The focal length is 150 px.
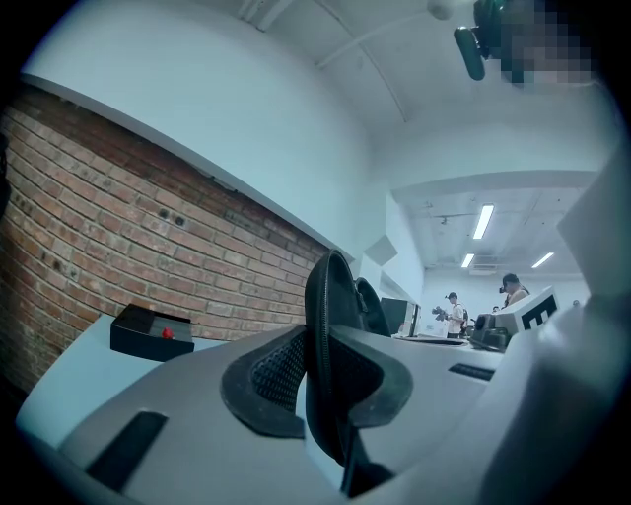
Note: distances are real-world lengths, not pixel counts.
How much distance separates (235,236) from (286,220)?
0.291 metres

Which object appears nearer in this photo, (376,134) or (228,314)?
(228,314)

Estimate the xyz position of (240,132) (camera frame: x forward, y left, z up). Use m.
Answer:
(0.526, 0.326, 0.540)

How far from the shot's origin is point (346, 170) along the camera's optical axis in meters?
1.166

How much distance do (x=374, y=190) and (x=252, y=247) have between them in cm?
128.4

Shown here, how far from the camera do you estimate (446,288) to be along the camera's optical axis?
131.90 inches

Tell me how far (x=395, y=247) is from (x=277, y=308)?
1.193m

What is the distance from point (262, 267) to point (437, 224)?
3663 mm

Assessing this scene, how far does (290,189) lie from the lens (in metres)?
0.743

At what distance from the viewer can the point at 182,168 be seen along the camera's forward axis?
1.549 feet

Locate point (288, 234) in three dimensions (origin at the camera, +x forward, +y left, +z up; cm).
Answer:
(87.9, 14.5, 10.7)

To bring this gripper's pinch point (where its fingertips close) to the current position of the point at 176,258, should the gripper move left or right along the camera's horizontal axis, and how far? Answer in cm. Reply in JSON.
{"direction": "left", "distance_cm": 55.3}

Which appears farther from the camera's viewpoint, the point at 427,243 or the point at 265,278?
the point at 427,243

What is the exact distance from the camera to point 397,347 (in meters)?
0.068

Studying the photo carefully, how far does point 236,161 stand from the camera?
1.739 ft

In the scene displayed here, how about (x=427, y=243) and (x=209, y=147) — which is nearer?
(x=209, y=147)

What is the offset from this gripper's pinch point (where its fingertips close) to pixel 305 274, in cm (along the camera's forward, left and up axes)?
(86.2, 5.7, -9.5)

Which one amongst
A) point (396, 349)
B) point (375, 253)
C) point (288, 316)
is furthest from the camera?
point (375, 253)

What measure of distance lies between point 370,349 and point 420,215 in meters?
3.559

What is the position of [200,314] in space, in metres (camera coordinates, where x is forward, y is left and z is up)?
(0.532, 0.487, -0.270)

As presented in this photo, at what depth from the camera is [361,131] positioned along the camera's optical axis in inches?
58.21

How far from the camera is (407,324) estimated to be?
170.4 centimetres

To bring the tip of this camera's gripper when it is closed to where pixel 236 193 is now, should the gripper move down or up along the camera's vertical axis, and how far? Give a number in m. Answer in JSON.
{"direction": "up", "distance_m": 0.339}

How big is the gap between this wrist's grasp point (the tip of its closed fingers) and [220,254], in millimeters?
654

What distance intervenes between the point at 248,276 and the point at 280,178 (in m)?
0.519

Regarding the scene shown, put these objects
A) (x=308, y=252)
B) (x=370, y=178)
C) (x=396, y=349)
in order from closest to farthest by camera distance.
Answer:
(x=396, y=349), (x=308, y=252), (x=370, y=178)

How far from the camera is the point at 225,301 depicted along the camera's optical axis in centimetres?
61.3
